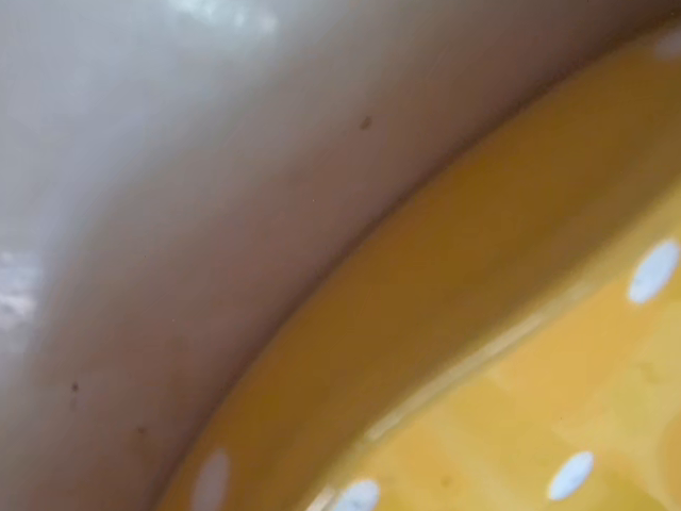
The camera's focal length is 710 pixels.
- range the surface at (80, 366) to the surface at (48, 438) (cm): 0.8
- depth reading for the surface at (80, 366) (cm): 6.6
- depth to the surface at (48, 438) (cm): 6.7
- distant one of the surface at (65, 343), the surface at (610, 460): surface at (610, 460)
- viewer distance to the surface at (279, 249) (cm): 7.5
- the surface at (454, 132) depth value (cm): 8.2
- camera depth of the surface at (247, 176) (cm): 6.8
